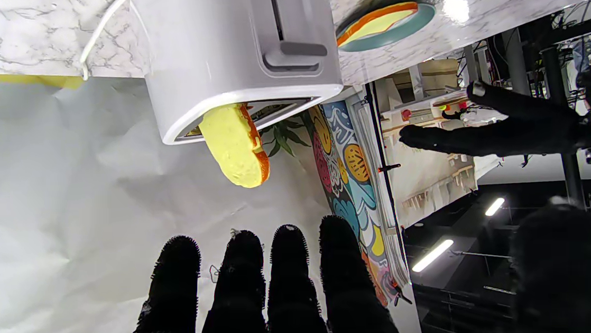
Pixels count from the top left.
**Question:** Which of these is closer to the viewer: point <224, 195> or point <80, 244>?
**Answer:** Point <80, 244>.

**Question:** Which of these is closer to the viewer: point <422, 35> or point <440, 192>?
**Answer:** Point <422, 35>.

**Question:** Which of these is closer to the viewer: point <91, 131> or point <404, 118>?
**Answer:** Point <91, 131>.

